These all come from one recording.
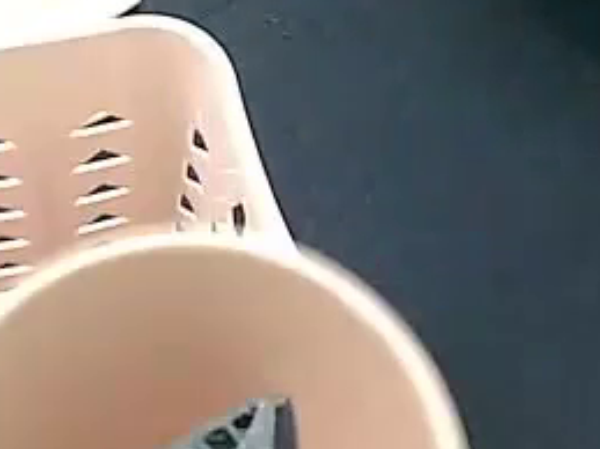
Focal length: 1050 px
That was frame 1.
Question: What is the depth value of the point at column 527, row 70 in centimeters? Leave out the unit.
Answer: 42.5

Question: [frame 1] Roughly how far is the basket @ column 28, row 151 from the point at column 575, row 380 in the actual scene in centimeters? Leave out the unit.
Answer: 21.4

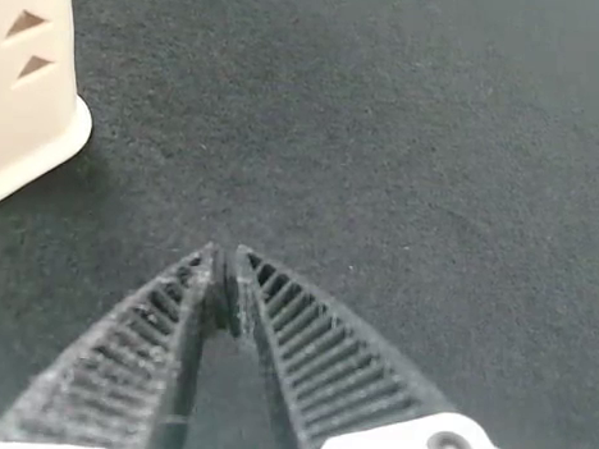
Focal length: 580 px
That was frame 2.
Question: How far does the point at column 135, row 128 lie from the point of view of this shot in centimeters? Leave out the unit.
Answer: 21.7

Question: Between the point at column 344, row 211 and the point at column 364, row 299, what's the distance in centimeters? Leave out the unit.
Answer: 3.6

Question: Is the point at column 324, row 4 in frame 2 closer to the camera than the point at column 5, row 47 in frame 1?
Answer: No.

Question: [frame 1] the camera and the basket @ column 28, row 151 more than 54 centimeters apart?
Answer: No.

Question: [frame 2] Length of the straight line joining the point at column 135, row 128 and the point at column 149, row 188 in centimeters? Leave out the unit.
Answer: 2.8

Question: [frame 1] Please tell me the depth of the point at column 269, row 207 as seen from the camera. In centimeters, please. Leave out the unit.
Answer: 22.5

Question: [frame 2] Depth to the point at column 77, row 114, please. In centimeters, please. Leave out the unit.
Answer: 20.6

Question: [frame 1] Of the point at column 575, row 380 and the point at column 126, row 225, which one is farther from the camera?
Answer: point at column 575, row 380

